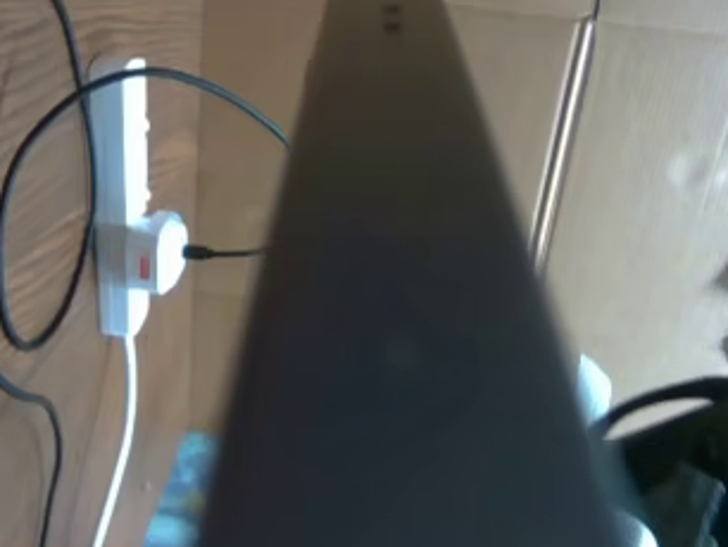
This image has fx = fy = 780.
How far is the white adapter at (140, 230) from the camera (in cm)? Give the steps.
Physical span ≈ 18.5 cm
Opposite edges: (134, 79), (145, 321)
Apparent span = √((145 - 134)² + (321 - 79)²) = 242 px
Depth = focal length · physical span / apparent span = 780 · 18.5 / 242 = 59.6 cm
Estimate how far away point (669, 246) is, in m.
0.992
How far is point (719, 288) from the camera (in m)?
1.014
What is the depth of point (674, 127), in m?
0.933
